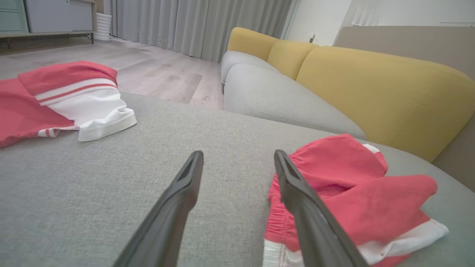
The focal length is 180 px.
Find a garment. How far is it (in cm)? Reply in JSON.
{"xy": [61, 96], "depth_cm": 23.8}
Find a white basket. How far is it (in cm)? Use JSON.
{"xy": [104, 19], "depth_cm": 242.1}
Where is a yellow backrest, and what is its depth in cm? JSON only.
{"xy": [405, 96], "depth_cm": 69.0}
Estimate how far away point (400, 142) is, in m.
0.71
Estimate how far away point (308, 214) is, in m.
0.07
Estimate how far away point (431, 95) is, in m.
0.63
